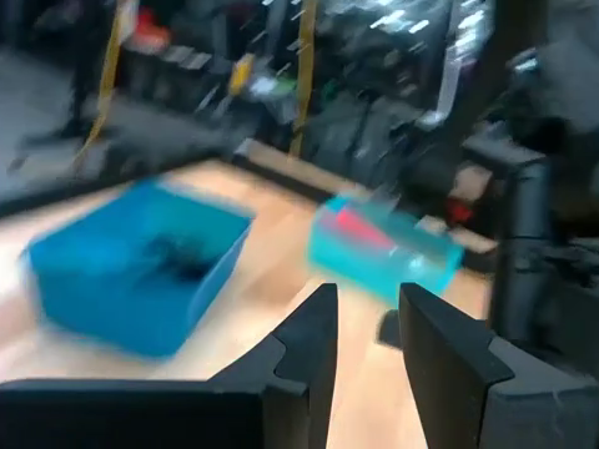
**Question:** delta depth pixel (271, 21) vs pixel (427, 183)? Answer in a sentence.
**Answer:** Pixel (271, 21) is farther by 2726 mm.

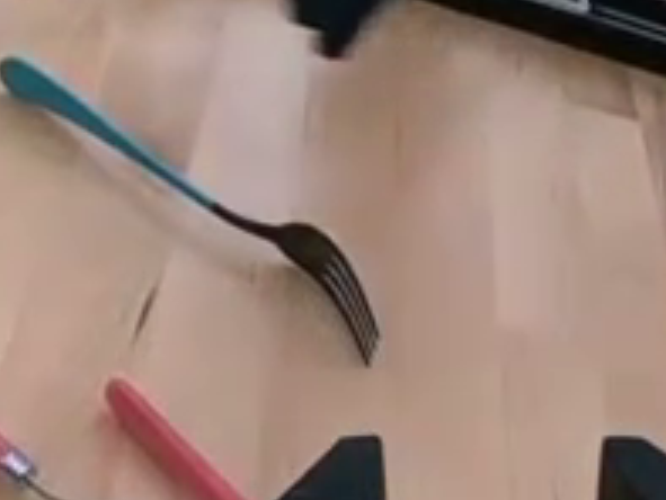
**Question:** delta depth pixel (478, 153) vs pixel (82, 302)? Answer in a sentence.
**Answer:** Pixel (478, 153) is farther by 141 mm.

